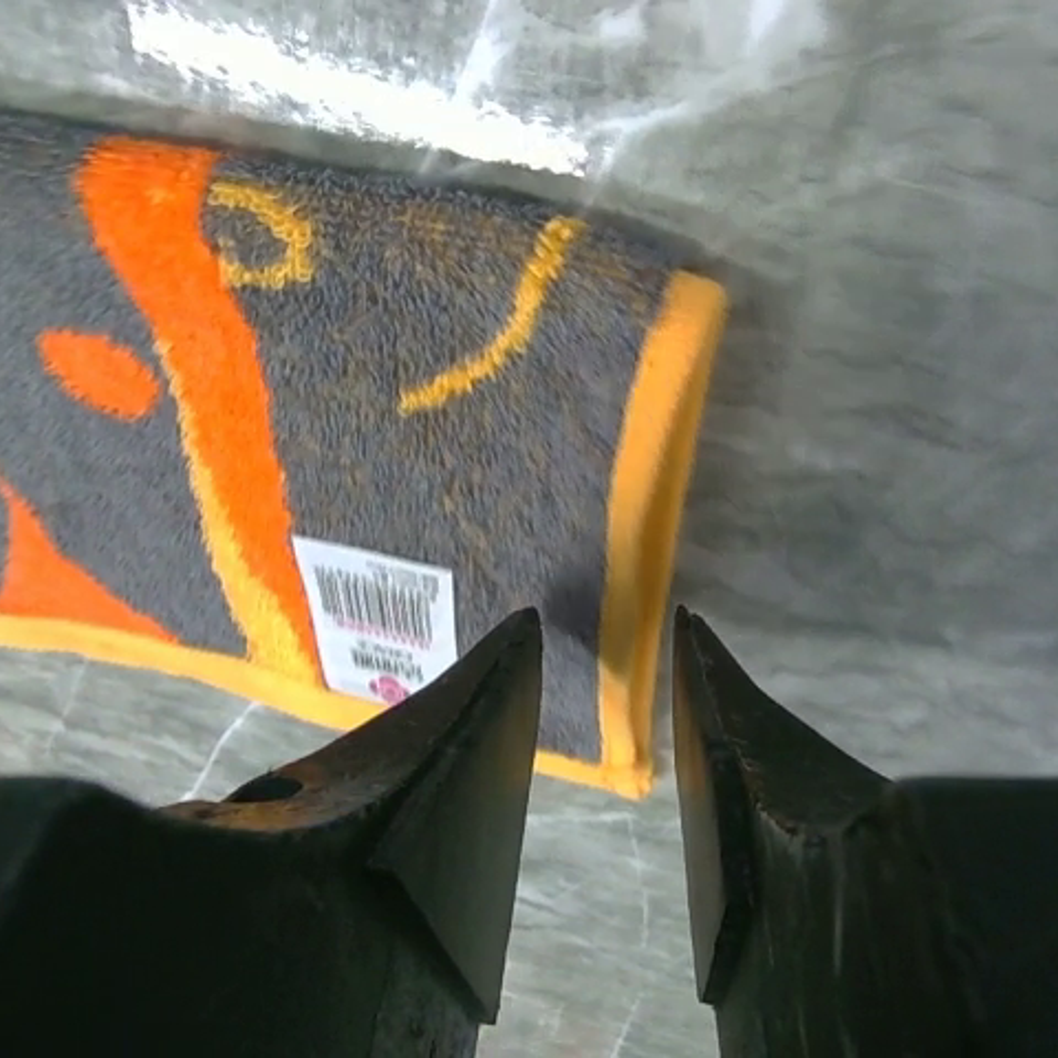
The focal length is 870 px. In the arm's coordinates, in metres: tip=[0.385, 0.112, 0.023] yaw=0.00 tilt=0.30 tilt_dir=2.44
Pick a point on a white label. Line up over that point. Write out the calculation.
White label: at (380, 607)
Where the gripper would land: (607, 623)
Offset right in the picture ≈ -0.044 m
Offset up in the picture ≈ -0.005 m
Picture right, in the arm's axes = (cos(yaw), sin(yaw)) = (cos(0.00), sin(0.00)) = (1.000, 0.000)
Picture up, in the arm's axes = (-sin(yaw), cos(yaw)) = (0.000, 1.000)
Move = offset right × picture right + offset up × picture up = -0.044 × (1.000, 0.000) + (-0.005) × (0.000, 1.000) = (-0.044, -0.005) m
New position = tip + move = (0.385, 0.112) + (-0.044, -0.005) = (0.341, 0.107) m
Distance to move = √((-0.044)² + (-0.005)²) = 0.044 m
Already lined up (within 0.02 m)? 0.044 ≥ 0.02, so no
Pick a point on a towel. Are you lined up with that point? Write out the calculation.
Towel: at (267, 424)
Where the gripper would land: (607, 623)
Offset right in the picture ≈ -0.055 m
Offset up in the picture ≈ 0.034 m
Picture right, in the arm's axes = (cos(yaw), sin(yaw)) = (cos(0.00), sin(0.00)) = (1.000, 0.000)
Picture up, in the arm's axes = (-sin(yaw), cos(yaw)) = (0.000, 1.000)
Move = offset right × picture right + offset up × picture up = -0.055 × (1.000, 0.000) + 0.034 × (0.000, 1.000) = (-0.055, 0.034) m
New position = tip + move = (0.385, 0.112) + (-0.055, 0.034) = (0.330, 0.146) m
Distance to move = √((-0.055)² + 0.034²) = 0.065 m
Lined up (within 0.02 m)? 0.065 ≥ 0.02, so no
